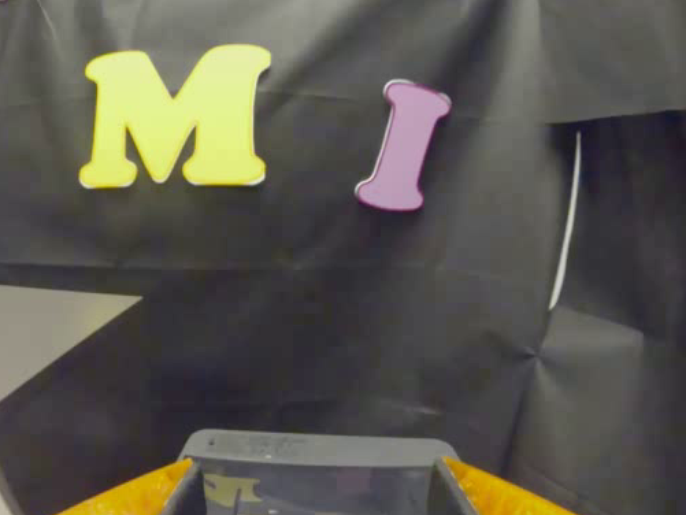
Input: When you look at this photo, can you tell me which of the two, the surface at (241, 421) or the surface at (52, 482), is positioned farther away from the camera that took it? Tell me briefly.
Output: The surface at (241, 421) is deeper.
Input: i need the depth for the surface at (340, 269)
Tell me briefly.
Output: 92.4 centimeters or so.
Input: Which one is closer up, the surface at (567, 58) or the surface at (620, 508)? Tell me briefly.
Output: the surface at (620, 508)
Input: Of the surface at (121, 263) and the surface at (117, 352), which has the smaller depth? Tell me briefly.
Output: I'd say the surface at (117, 352).
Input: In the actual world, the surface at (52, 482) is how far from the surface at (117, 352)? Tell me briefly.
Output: Close to 17.4 centimeters.
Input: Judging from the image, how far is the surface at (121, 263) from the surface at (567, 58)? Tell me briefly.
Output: Best guess: 100.5 centimeters.
